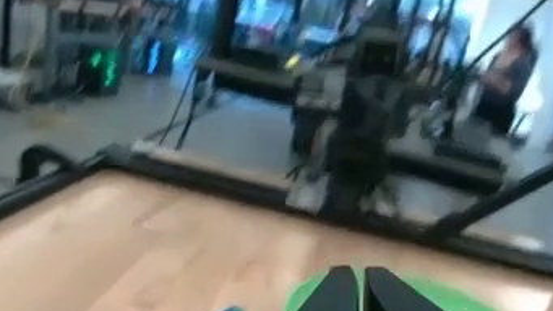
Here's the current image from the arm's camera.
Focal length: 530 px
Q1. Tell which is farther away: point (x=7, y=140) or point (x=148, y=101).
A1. Point (x=148, y=101), by depth.

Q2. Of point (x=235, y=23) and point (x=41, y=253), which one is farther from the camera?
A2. Point (x=235, y=23), by depth.

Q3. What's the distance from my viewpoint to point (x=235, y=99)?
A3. 4.2 feet, roughly.

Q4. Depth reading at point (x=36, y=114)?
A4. Estimated at 13.7 feet.

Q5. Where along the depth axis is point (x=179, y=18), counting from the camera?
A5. 15.9 feet, roughly.

